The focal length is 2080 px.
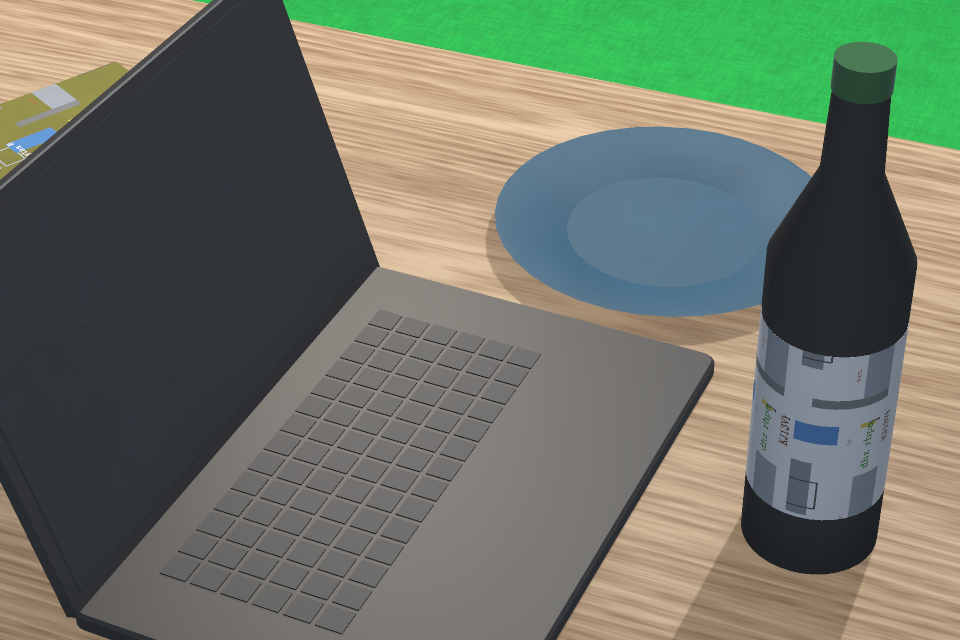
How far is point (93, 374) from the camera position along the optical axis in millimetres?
1111

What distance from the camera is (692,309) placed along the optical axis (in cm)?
130.9

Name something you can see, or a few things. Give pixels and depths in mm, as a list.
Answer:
- bottle (832, 339): 1042 mm
- laptop (291, 382): 1256 mm

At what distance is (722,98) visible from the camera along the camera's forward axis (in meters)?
3.087

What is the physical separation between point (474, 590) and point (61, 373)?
0.247 m

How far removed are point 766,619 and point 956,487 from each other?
0.527ft

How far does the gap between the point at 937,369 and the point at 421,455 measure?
330mm

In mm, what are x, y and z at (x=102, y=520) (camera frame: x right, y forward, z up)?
(-203, 1115, -108)

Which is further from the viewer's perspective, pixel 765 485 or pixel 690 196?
pixel 690 196

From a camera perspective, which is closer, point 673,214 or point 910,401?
point 910,401

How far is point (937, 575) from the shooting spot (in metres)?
1.136

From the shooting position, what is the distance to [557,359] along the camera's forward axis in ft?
4.176

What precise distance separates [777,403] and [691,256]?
0.304 metres

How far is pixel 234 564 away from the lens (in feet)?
3.696

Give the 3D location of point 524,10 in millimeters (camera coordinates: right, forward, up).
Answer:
(71, 3310, 493)

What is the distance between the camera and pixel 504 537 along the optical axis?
3.754ft

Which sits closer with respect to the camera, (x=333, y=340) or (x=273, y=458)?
(x=273, y=458)

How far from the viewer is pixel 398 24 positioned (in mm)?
3275
